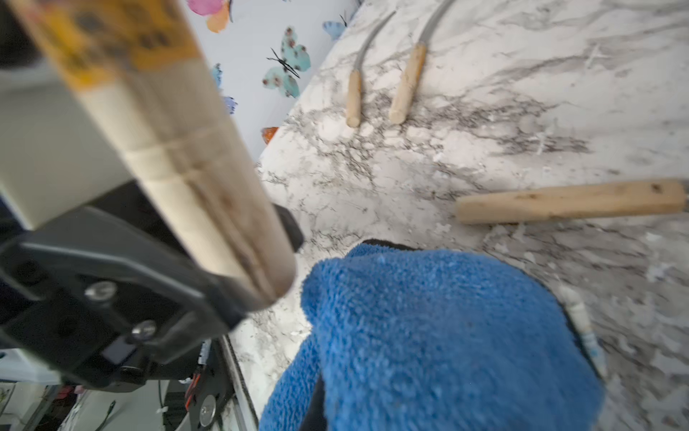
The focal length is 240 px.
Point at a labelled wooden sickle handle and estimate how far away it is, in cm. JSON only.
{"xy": [542, 201], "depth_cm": 17.8}
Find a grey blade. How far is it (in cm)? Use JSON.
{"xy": [367, 42], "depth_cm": 48.8}
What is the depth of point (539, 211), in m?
0.18
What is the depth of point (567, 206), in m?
0.17
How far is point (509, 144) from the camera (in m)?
0.23
